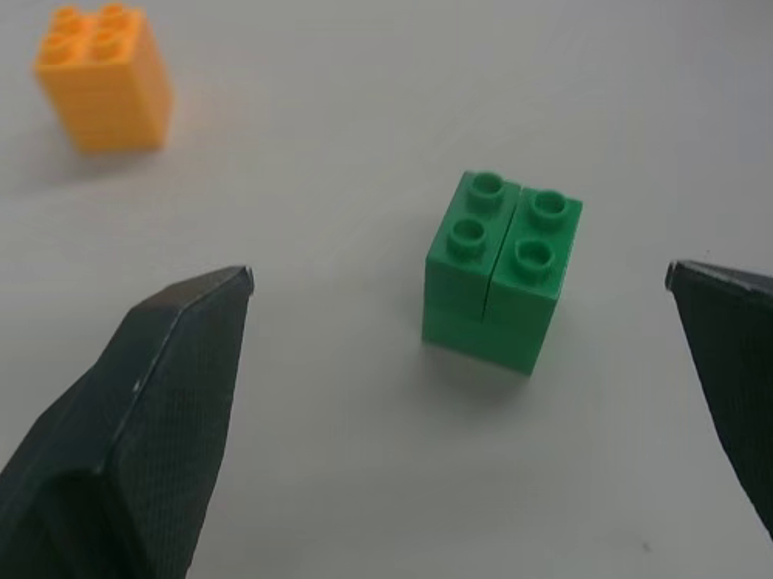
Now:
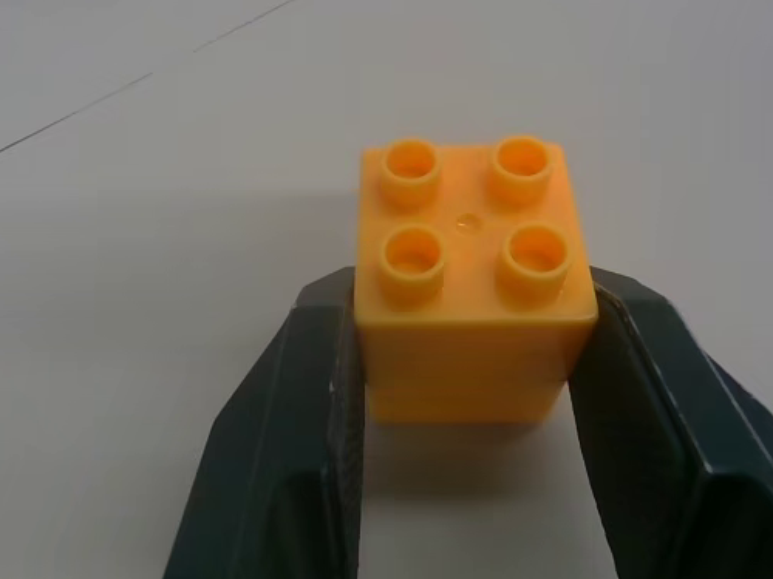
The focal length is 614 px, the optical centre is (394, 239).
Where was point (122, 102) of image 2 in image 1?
[61, 1]
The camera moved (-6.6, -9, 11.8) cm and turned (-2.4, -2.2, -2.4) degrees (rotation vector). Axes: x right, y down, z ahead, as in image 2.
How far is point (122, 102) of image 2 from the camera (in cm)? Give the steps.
In image 1: (61, 1)
Lens distortion: small
Without the rotation = (61, 1) rotated by (2.4, 2.2, 2.4) degrees = (96, -37)
Shift in y = -37 - 102 = -139 px
Pixels from centre = -37 - 239 = -276 px
Depth = (focal length × move down - pixels from centre × move ahead) / shift = (614 × (-9) - (-276) × 11.8) / (-139) = (-5526 - (-3256.8)) / (-139) = -2269.2 / (-139) = 16.3 cm
